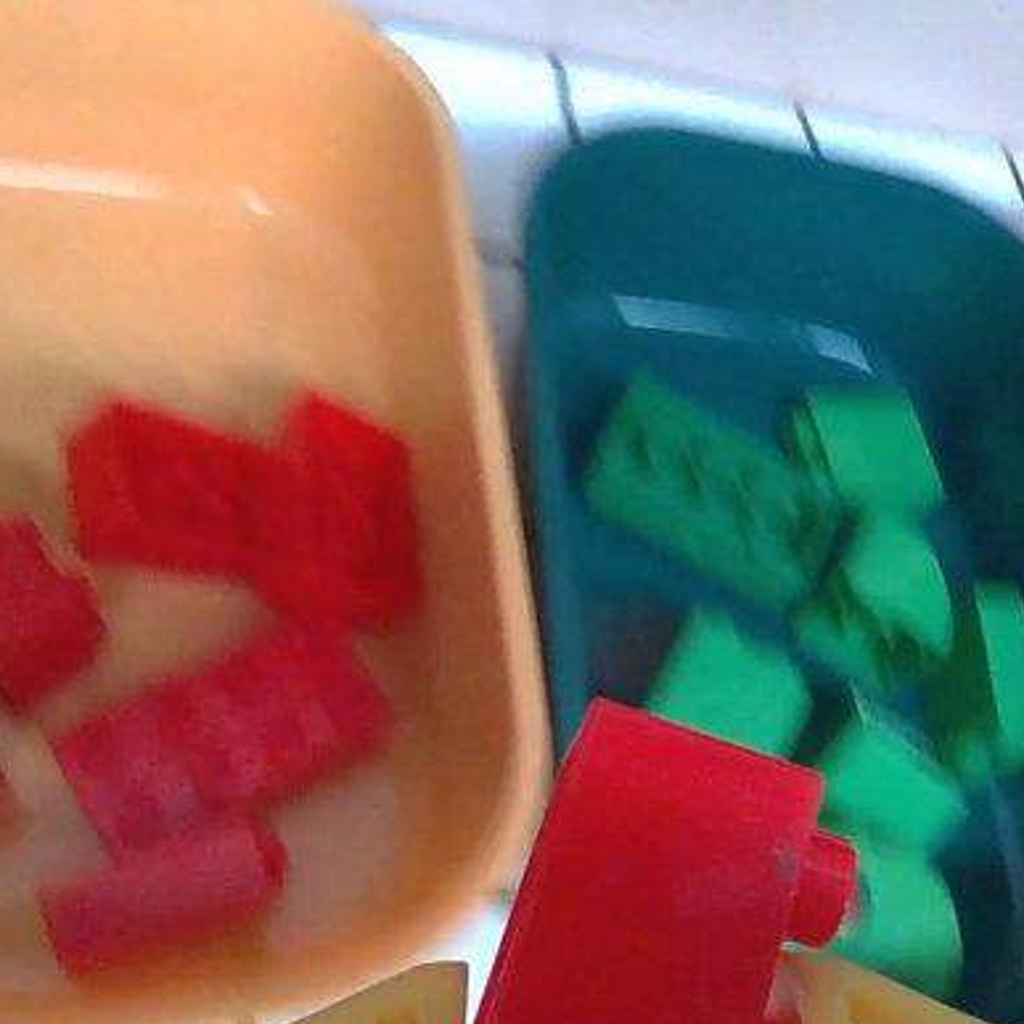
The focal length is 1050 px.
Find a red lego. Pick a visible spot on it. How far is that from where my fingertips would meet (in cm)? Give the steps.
Where the fingertips would meet: pixel (616, 1022), depth: about 9.4 cm
Red lego: pixel (678, 861), depth: about 7.7 cm
Ahead = object depth - fingertip depth = 7.7 - 9.4 = -1.7 cm
Right of the fingertips: about 0.4 cm
Down from the fingertips: about -1.8 cm
Straight-line distance = sqrt(ahead^2 + right^2 + down^2) = sqrt((-1.7)^2 + 0.4^2 + (-1.8)^2) = 2.5 cm
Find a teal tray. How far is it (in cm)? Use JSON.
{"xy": [739, 271], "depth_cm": 31.7}
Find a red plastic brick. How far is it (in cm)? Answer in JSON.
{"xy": [19, 615], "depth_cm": 20.7}
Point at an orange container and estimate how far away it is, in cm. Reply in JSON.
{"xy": [38, 210], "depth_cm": 27.1}
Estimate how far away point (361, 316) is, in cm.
29.1
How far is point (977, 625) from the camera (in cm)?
27.9
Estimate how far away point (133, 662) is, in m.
0.235
